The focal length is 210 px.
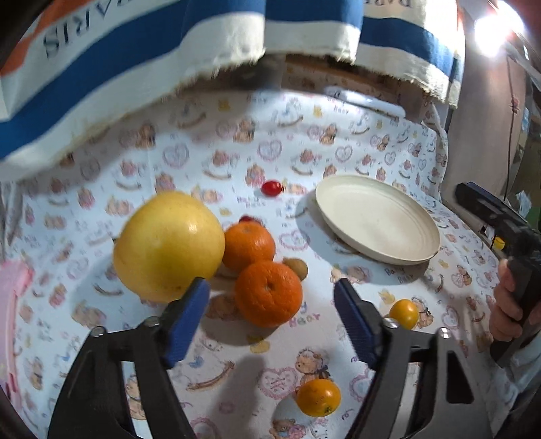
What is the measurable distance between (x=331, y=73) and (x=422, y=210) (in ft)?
1.098

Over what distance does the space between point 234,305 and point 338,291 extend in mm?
98

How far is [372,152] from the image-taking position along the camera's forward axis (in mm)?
343

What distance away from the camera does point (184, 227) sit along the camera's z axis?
12.1 centimetres

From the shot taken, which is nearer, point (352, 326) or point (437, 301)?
point (352, 326)

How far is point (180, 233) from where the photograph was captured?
0.386ft

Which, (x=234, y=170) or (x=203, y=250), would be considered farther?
(x=234, y=170)

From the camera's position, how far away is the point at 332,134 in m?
0.297

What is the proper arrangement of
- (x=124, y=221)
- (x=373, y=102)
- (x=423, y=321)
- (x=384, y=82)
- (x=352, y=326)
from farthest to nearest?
(x=384, y=82) → (x=373, y=102) → (x=124, y=221) → (x=423, y=321) → (x=352, y=326)

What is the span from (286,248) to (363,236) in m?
0.099

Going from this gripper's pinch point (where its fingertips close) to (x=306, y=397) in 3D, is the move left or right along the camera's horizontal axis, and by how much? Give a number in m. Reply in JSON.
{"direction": "right", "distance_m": 0.023}

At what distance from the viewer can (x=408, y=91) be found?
308 mm

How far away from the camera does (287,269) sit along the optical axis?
149 millimetres

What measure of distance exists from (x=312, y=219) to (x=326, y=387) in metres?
0.202

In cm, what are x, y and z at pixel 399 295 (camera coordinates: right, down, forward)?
(13.6, 7.4, 17.8)

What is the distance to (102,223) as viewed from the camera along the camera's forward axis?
0.223m

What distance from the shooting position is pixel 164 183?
0.260 m

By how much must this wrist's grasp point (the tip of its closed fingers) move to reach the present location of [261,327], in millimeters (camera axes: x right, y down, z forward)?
(-6, 46, 21)

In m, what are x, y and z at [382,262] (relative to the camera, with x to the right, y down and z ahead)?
(0.130, 0.042, 0.212)

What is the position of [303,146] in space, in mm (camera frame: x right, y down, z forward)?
(52, -120, 298)

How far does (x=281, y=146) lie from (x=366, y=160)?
17.7 centimetres

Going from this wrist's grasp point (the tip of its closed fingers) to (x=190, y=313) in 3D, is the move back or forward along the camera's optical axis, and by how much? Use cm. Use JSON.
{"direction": "back", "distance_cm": 4.9}

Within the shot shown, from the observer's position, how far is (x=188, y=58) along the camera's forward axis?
4.84 inches

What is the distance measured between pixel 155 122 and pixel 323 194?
24.7 centimetres

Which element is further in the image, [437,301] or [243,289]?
[437,301]

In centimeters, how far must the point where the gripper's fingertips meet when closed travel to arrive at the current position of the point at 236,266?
4.8

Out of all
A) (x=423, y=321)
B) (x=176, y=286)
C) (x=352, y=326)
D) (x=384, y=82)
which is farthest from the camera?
(x=384, y=82)
